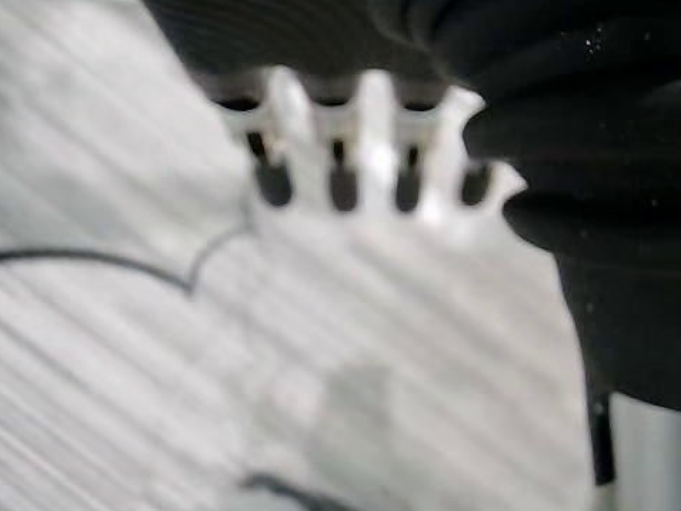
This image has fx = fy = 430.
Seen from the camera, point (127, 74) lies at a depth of 25.1 inches.
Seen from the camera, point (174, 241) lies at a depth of 22.2 inches.
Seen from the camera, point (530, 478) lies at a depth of 21.3 inches.
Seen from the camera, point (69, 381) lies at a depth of 18.8 inches.
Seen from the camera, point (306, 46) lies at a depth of 3.5 inches.
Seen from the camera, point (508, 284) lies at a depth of 25.6 inches.
